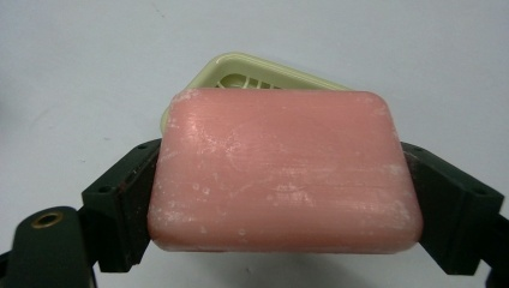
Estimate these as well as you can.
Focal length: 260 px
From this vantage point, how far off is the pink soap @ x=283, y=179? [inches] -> ~2.8 inches
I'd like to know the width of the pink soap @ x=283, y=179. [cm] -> ~5.0 centimeters
